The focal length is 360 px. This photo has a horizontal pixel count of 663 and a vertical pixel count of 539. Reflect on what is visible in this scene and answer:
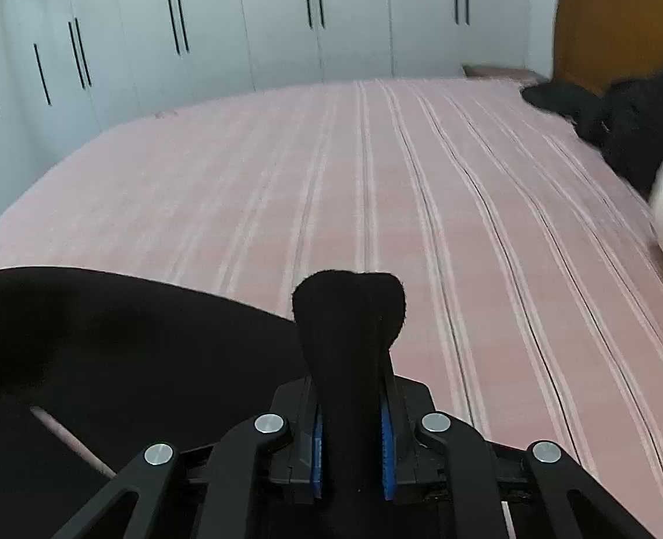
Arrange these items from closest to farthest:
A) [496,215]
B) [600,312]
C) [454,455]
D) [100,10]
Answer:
[454,455] → [600,312] → [496,215] → [100,10]

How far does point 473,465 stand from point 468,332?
0.283 metres

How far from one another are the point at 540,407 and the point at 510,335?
0.080 m

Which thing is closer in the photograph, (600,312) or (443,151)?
(600,312)

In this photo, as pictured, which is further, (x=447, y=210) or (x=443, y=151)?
(x=443, y=151)

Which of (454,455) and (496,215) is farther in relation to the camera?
(496,215)

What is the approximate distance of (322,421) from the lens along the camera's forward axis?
83mm

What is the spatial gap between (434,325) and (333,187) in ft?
0.990

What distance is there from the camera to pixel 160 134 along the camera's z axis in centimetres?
98.0

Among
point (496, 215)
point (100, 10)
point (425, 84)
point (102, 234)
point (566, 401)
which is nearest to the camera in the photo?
point (566, 401)

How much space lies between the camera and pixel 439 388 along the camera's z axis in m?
0.284

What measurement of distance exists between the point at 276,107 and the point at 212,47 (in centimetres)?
110.4

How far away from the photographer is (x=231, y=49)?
165.9 centimetres

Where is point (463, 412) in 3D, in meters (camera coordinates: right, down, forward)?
(0.105, 0.116, 0.264)

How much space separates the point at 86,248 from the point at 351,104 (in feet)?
2.418

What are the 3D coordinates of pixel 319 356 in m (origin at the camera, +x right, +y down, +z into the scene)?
(-0.003, 0.020, 0.084)

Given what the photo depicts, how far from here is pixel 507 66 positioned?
5.360 feet

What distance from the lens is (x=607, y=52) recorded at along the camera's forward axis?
0.765m

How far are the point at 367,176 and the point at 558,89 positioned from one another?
73.9 cm

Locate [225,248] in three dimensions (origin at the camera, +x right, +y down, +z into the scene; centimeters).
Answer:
(-14.0, -2.7, 46.8)

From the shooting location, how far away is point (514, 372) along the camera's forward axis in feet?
0.926

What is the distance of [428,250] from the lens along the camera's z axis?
41.6 cm

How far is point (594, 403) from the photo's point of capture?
23.9 centimetres
